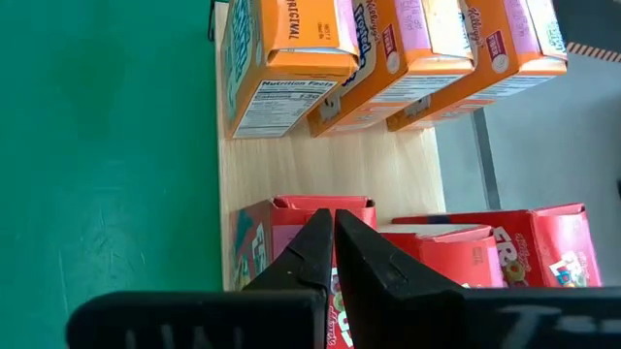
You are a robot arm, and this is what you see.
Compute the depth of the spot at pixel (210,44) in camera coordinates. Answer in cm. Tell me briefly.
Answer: The estimated depth of the spot at pixel (210,44) from the camera is 27.6 cm.
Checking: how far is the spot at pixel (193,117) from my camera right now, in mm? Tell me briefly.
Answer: The spot at pixel (193,117) lies at roughly 261 mm from the camera.
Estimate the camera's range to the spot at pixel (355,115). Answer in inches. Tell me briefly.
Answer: The range from the camera to the spot at pixel (355,115) is 7.9 in.
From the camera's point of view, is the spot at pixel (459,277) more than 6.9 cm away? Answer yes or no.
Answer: yes
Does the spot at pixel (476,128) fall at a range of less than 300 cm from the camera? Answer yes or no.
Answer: yes
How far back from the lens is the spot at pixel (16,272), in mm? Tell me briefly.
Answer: Along the camera's viewing axis, the spot at pixel (16,272) is 207 mm out.
